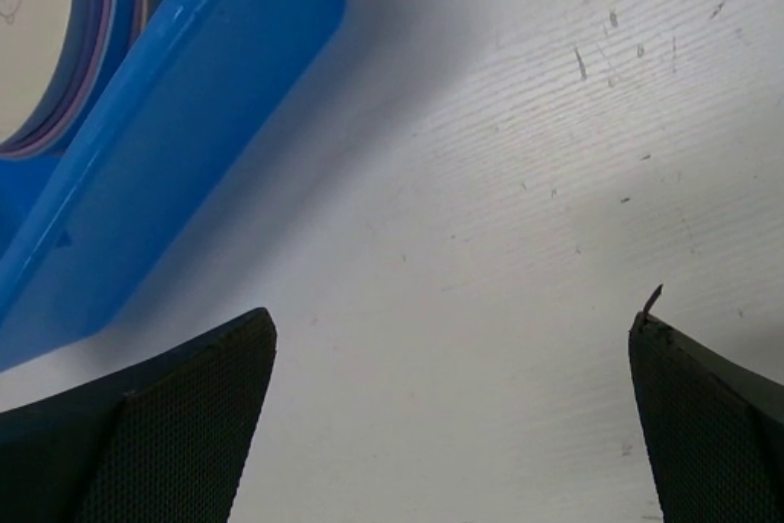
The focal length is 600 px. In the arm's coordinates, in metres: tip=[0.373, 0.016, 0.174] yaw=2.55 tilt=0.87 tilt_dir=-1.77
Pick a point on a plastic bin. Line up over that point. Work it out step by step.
Plastic bin: at (83, 222)
Spot straight below the gripper: (598, 261)
Gap right in the picture ≈ -0.229 m
Gap up in the picture ≈ 0.017 m
Picture right, in the arm's axes = (cos(yaw), sin(yaw)) = (cos(2.55), sin(2.55)) = (-0.830, 0.558)
Picture up, in the arm's axes = (-sin(yaw), cos(yaw)) = (-0.558, -0.830)
Move = gap right · picture right + gap up · picture up = -0.229 · (-0.830, 0.558) + 0.017 · (-0.558, -0.830) = (0.181, -0.142) m
Goal = tip + move = (0.373, 0.016) + (0.181, -0.142) = (0.554, -0.126) m
Length of the move = √(0.181² + (-0.142)²) = 0.230 m
Lined up to begin with (within 0.02 m)? 0.230 ≥ 0.02, so no
